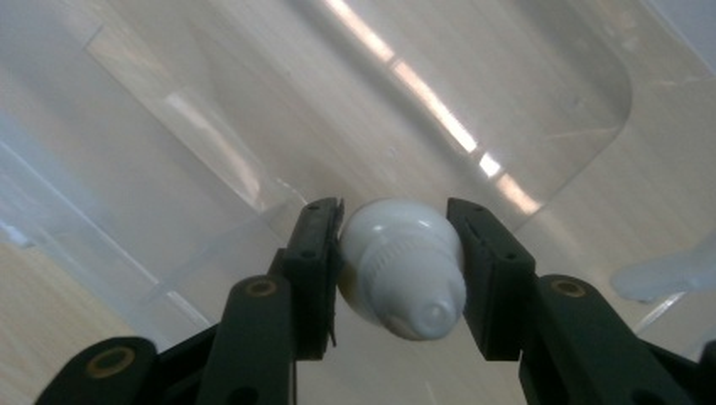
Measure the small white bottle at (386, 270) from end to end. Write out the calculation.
Actual size ≈ 2.7 cm
Opposite edges: (343, 270), (460, 270)
Size in the image = 460 - 343 = 117 px
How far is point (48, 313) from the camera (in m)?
0.196
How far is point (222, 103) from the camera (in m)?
0.179
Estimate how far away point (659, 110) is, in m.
0.178
